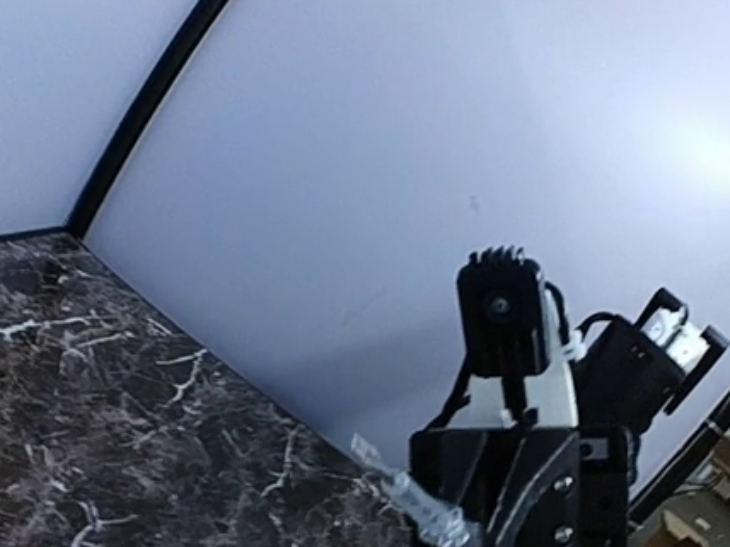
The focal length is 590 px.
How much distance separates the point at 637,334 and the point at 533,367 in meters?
0.099

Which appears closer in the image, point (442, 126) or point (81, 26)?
point (81, 26)

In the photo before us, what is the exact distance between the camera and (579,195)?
782mm

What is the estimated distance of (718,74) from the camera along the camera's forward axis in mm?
716

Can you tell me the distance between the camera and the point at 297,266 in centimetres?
86.6

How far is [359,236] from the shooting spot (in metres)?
0.845

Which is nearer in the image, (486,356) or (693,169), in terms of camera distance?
(486,356)

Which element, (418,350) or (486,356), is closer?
(486,356)

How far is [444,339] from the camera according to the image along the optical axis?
843 mm

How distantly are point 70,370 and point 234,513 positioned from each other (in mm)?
239

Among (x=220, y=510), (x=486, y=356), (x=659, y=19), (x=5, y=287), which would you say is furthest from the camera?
(x=659, y=19)

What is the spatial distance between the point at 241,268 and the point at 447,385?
0.358 metres

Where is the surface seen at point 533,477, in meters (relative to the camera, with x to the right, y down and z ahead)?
(0.059, 0.072, 0.192)

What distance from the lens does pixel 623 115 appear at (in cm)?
75.5

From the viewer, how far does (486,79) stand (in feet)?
2.571

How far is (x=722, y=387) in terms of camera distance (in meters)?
0.775

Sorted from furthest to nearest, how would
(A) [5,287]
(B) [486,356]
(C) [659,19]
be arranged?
(C) [659,19] > (A) [5,287] > (B) [486,356]

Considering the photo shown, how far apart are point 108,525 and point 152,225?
21.99 inches

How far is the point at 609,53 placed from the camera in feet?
2.445

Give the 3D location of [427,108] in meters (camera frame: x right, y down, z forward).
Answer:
(0.087, -0.234, 0.804)

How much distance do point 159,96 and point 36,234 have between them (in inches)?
11.20

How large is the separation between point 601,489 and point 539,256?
23.95 inches

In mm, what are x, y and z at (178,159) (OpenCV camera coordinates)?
(-294, -181, 882)
